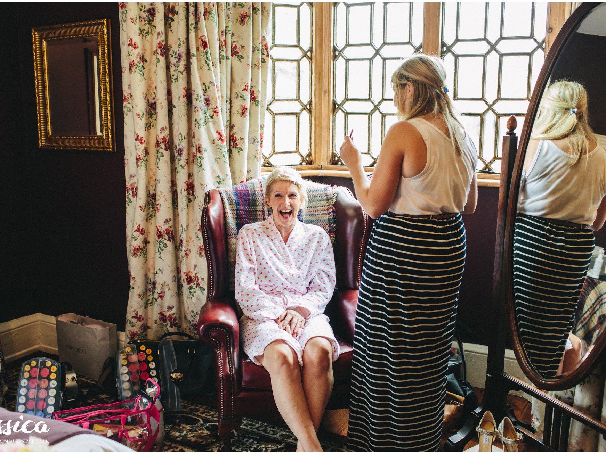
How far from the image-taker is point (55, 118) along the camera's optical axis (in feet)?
9.68

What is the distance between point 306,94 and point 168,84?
842 millimetres

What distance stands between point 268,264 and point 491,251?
4.05 ft

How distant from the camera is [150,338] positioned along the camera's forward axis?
2.78m

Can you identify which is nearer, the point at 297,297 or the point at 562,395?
the point at 562,395

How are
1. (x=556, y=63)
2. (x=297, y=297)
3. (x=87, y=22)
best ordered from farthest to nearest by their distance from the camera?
(x=87, y=22) > (x=297, y=297) > (x=556, y=63)

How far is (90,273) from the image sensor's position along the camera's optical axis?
3077mm

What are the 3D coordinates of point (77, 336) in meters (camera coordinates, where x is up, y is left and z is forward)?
(-0.60, 1.24, 2.83)

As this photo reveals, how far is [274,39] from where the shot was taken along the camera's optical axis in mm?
2993

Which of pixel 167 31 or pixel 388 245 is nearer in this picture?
pixel 388 245

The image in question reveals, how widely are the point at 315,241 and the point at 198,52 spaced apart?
111 centimetres

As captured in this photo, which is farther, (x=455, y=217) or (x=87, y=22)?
(x=87, y=22)

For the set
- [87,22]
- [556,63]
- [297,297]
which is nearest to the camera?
[556,63]

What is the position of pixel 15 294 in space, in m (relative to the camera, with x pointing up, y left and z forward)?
(-0.40, 1.71, 3.06)

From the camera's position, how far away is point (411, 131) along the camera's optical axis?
5.62 feet

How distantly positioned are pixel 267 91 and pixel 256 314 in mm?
1235

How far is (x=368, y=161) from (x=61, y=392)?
6.50 ft

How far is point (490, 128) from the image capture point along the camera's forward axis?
2.76 metres

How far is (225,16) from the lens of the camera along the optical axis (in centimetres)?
260

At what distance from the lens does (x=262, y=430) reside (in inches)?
90.0

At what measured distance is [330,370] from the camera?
6.50 ft

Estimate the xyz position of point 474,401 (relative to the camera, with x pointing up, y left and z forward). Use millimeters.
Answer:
(-769, -756, 2319)

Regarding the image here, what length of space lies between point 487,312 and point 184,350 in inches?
62.1
